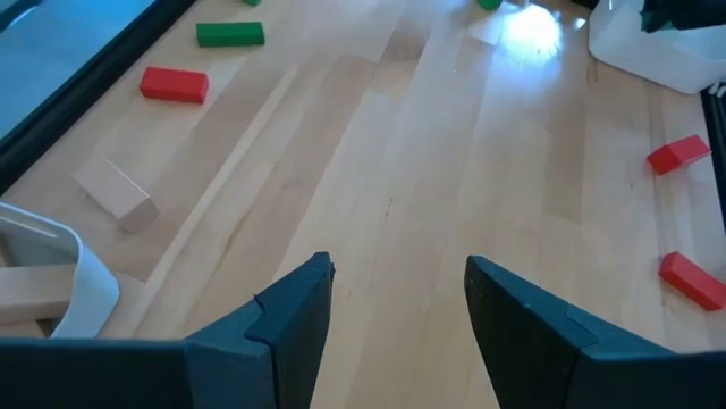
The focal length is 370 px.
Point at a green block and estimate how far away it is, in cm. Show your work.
Position in the image: (218, 34)
Edge pixels: (196, 35), (263, 35)
Size in pixels = 263 - 196 = 67 px
Physical size ≈ 7.5 cm
Depth = focal length × physical size / size in pixels = 370 × 7.5 / 67 = 41.4 cm
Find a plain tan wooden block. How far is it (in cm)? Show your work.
Position in the image: (109, 186)
Edge pixels: (87, 162), (147, 224)
Size in pixels = √((147 - 87)² + (224 - 162)²) = 86 px
Physical size ≈ 7.0 cm
Depth = focal length × physical size / size in pixels = 370 × 7.0 / 86 = 30.1 cm
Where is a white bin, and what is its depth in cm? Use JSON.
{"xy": [674, 57], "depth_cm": 51.7}
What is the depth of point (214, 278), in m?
0.31
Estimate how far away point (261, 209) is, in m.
0.35
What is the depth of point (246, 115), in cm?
39.6
